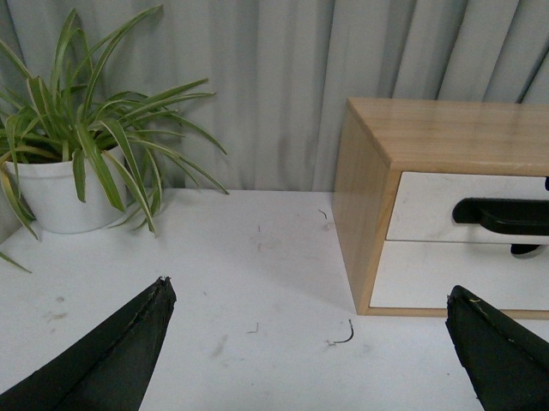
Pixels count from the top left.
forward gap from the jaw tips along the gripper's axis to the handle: 20.2 cm.
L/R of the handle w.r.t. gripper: Right.
